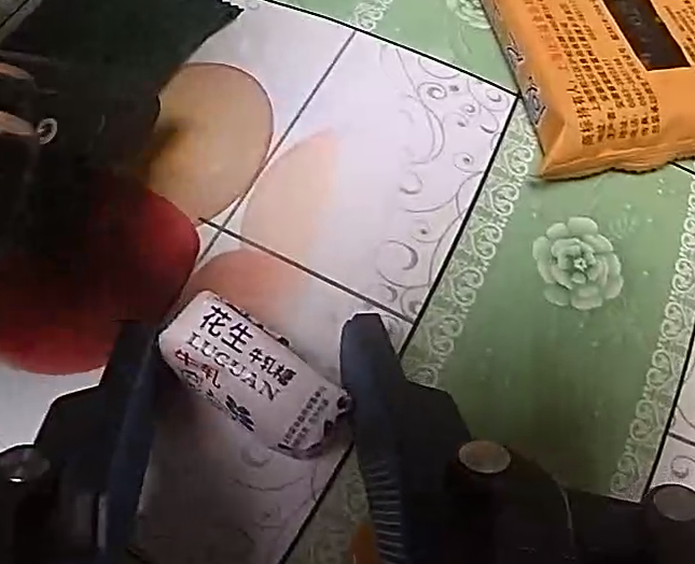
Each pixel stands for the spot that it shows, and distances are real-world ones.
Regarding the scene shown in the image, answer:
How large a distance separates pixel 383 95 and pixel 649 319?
8.3cm

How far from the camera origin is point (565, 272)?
0.141 m

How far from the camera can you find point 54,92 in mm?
108

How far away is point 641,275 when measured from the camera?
142mm

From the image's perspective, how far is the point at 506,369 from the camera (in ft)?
0.433

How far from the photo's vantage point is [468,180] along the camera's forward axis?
149 mm

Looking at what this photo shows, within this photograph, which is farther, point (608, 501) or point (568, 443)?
point (568, 443)

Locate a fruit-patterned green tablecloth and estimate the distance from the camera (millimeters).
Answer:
(606, 342), 135 millimeters

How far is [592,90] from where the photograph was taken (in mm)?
138

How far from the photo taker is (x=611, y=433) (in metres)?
0.127

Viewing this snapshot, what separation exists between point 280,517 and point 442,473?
4.3cm

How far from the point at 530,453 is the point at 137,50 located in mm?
136

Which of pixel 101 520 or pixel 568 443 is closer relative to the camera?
pixel 101 520

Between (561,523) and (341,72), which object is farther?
(341,72)

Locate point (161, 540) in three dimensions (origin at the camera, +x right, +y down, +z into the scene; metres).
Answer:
(-0.033, 0.049, 0.114)

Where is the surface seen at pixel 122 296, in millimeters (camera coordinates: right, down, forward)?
(-46, 4, 133)

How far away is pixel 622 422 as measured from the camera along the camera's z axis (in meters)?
0.128

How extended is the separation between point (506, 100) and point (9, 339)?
13.0 cm

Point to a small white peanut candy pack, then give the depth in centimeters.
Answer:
(252, 383), 10.9 centimeters
